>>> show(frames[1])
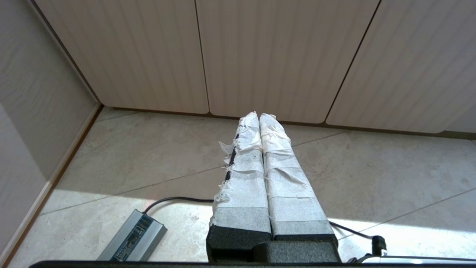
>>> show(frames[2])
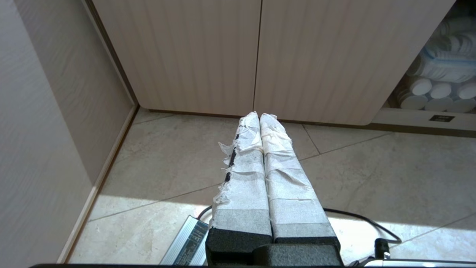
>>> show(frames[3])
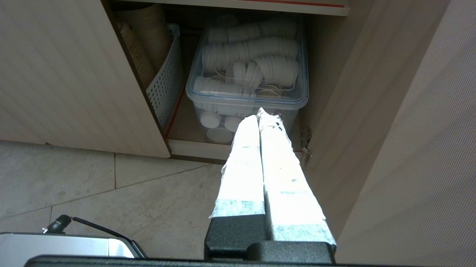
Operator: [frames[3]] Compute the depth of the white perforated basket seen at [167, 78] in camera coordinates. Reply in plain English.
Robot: The depth of the white perforated basket seen at [167, 78] is 730 mm.
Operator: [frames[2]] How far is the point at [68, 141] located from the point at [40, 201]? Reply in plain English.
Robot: The vector from the point at [68, 141] to the point at [40, 201] has a length of 160 mm.
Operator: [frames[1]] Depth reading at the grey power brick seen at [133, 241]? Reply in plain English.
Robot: Seen from the camera, the grey power brick seen at [133, 241] lies at a depth of 661 mm.
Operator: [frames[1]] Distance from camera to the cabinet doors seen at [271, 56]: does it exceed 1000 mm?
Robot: No
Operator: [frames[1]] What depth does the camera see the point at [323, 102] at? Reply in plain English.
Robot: The camera depth at the point at [323, 102] is 823 mm.
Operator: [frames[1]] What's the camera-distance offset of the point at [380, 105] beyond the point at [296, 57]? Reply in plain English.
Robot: The range offset of the point at [380, 105] beyond the point at [296, 57] is 120 mm.
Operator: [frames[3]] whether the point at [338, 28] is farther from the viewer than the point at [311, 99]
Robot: No
